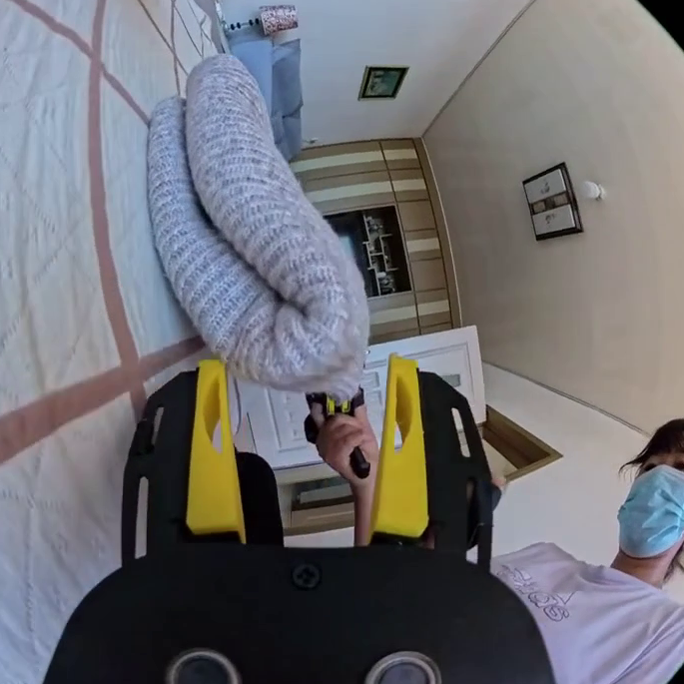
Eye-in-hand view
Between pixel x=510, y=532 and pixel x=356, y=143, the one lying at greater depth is pixel x=356, y=143.
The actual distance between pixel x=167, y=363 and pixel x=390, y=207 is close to 460 centimeters.
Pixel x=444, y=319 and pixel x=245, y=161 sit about 463 centimeters from each other.
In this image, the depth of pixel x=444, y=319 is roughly 444 centimeters.
